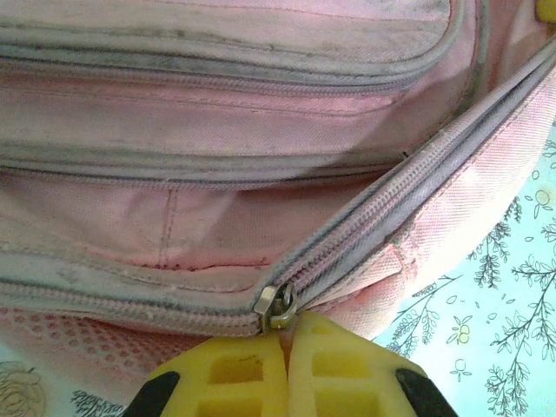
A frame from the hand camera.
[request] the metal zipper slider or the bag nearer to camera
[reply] The metal zipper slider
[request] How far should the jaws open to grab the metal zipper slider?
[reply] Roughly 1 centimetre
